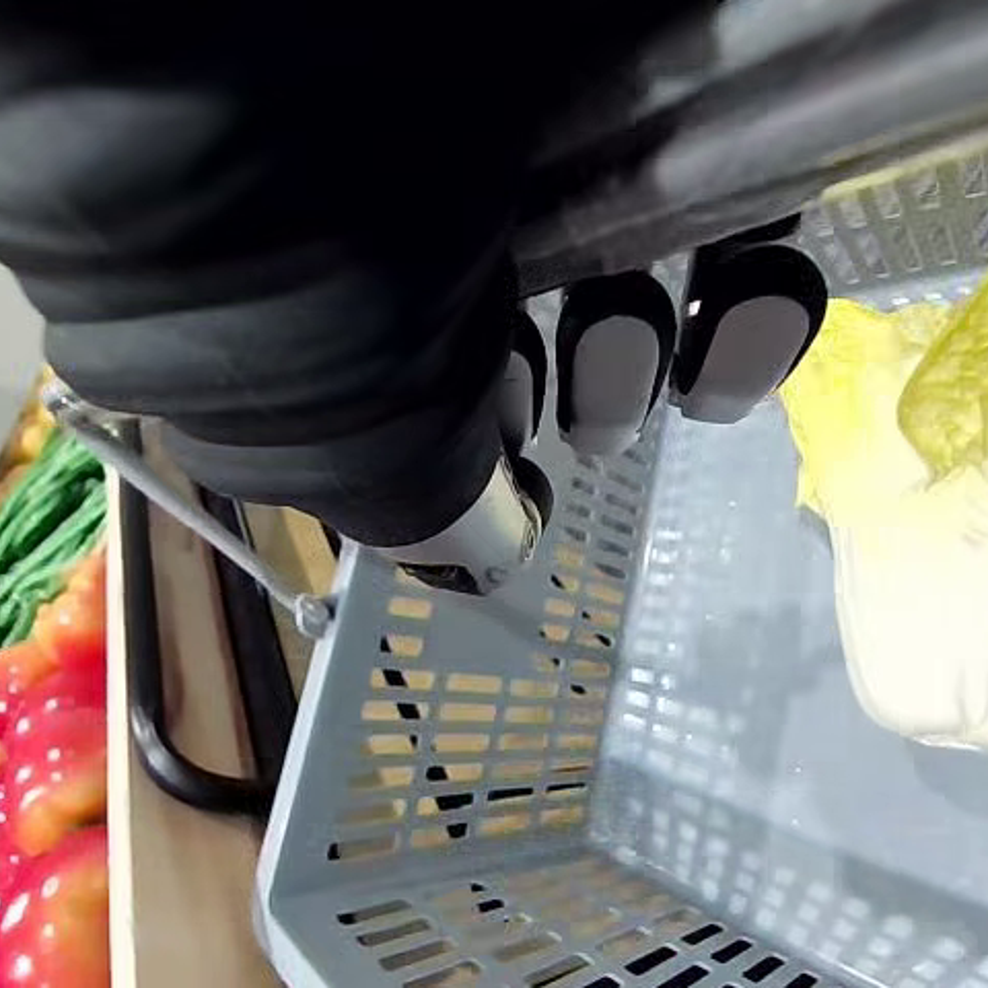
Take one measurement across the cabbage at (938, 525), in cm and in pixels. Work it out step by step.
True size ≈ 17.8 cm
Endpoints: (934, 305), (942, 743)
Size in the image = √((942 - 934)² + (743 - 305)²) = 438 px
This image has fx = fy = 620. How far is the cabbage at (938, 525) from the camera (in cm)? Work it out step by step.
Distance = focal length · true size / size in the image = 620 · 17.8 / 438 = 25.2 cm
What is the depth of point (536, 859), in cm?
31.1
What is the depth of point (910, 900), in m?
0.251
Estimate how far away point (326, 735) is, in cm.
26.0
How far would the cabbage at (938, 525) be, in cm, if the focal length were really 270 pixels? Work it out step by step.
Distance = focal length · true size / size in the image = 270 · 17.8 / 438 = 11.0 cm
